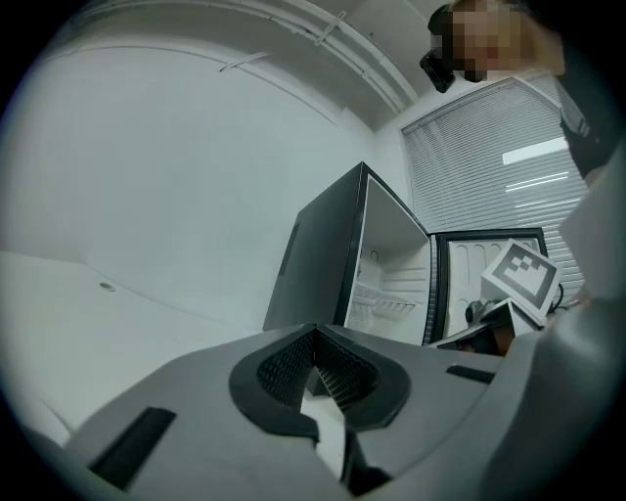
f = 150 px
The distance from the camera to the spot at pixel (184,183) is 416mm.
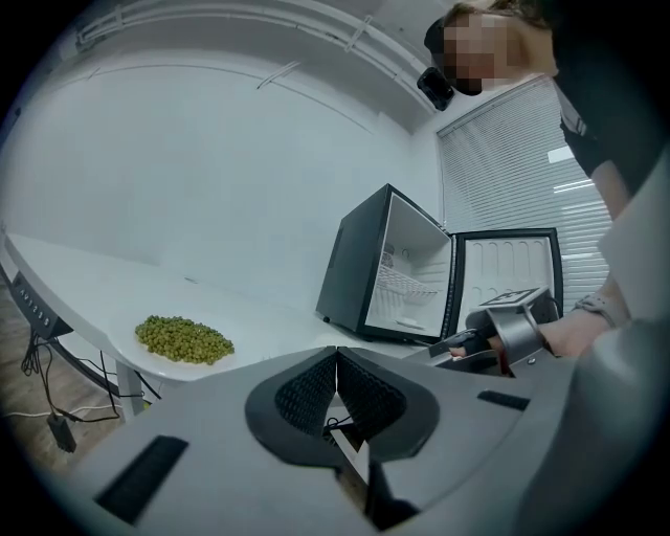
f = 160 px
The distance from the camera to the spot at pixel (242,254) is 619mm.
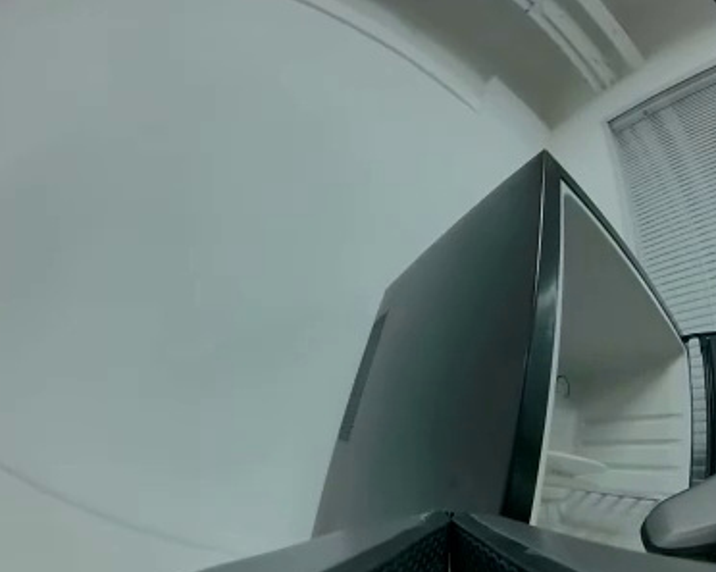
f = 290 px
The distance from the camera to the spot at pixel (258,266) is 514mm.
